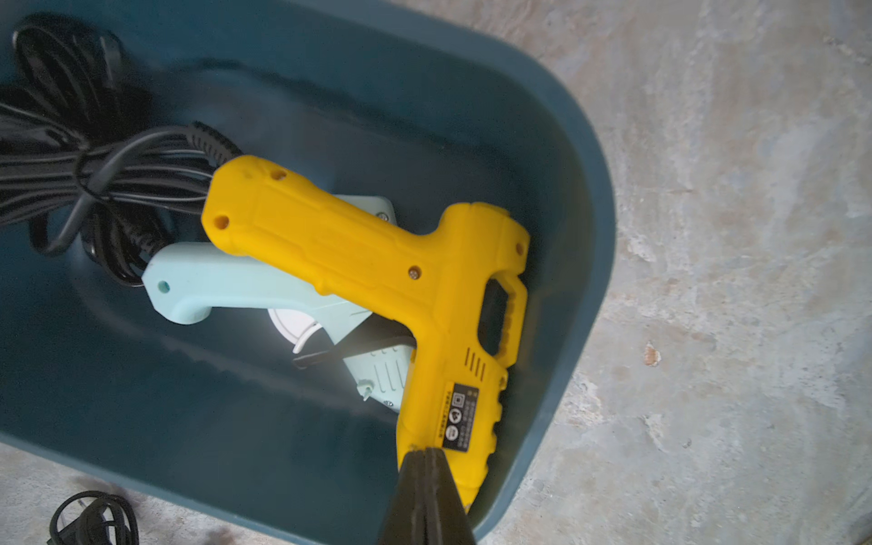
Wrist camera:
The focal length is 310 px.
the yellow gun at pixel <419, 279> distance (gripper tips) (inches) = 2
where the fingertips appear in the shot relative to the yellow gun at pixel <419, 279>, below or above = below
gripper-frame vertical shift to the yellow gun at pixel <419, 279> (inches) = 2 up
